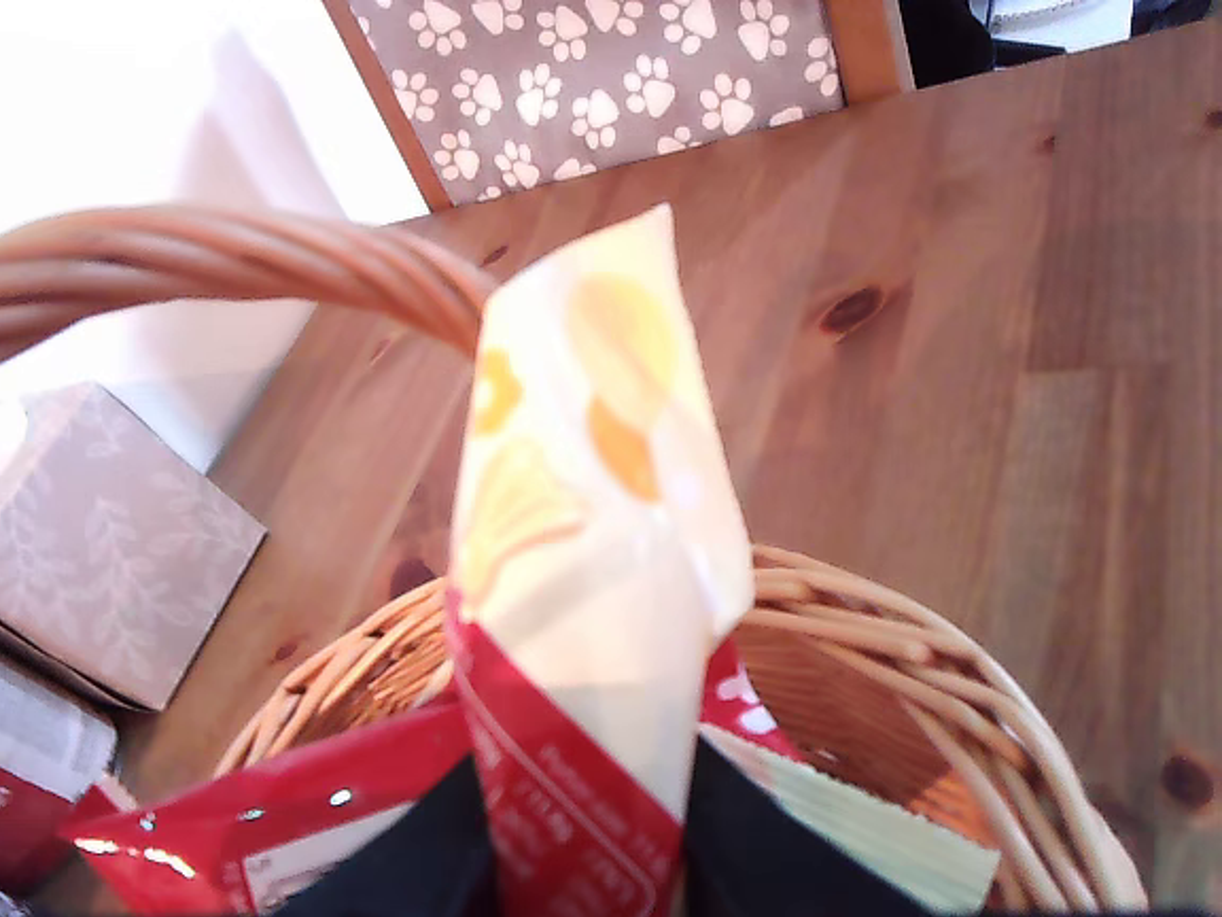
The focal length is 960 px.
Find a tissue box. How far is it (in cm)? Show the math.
Pixel: (100, 544)
Endpoints: (11, 646), (141, 422)
Apparent span = √((141 − 11)² + (646 − 422)²) = 259 px
True span ≈ 11.9 cm
Distance from the camera = focal length × true span / apparent span = 960 × 11.9 / 259 = 44.1 cm
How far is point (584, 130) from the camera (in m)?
0.591
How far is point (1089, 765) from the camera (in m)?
0.266
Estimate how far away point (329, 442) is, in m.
0.562
